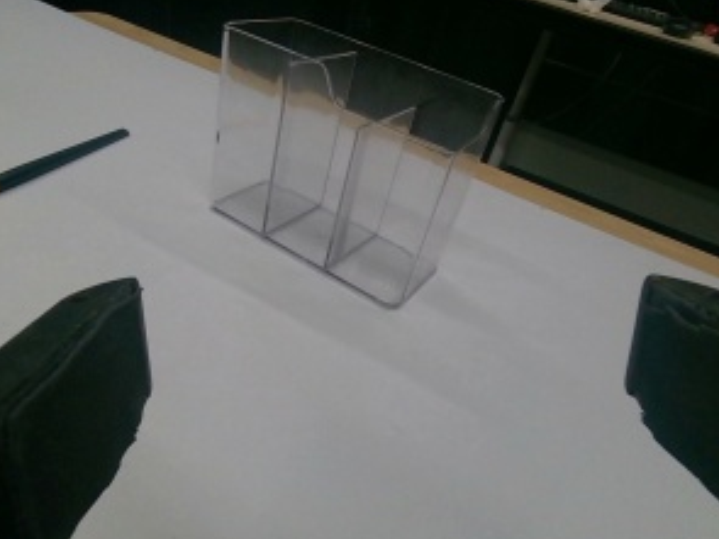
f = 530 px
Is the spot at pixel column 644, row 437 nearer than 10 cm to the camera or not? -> no
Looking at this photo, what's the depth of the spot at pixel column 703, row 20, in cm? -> about 137.7 cm
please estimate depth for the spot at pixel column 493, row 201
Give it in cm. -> about 40.6 cm
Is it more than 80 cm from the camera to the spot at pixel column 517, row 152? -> yes
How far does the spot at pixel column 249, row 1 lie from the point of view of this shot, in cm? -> about 143.2 cm
